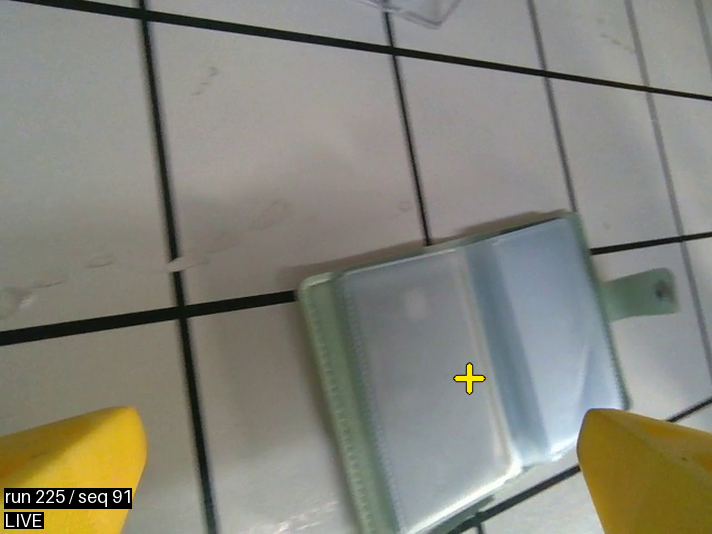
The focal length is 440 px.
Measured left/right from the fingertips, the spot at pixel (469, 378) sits 43 mm right.
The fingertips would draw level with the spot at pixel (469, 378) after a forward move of 66 mm.
